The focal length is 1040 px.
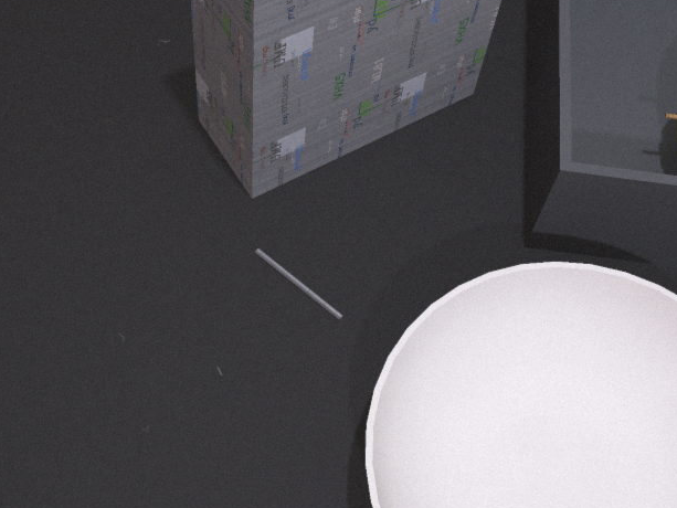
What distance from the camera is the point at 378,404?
0.453 metres

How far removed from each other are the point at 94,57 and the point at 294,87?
164 millimetres

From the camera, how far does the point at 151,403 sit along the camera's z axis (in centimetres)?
50.6

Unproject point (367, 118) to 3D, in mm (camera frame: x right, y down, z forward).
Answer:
(16, -74, 568)

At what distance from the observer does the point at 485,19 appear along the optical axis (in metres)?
0.553

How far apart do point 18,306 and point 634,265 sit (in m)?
0.327

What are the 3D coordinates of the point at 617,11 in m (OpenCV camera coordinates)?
(0.177, -0.154, 0.655)

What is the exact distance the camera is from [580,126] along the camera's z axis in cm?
60.7

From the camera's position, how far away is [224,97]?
0.529 meters

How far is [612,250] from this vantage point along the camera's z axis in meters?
0.559

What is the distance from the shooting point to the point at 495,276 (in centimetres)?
48.9

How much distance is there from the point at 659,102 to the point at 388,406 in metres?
0.279

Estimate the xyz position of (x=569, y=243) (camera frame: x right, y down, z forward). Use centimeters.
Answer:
(12.4, -0.6, 55.8)

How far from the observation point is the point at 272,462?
0.496 metres

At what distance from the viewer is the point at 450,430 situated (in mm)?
500
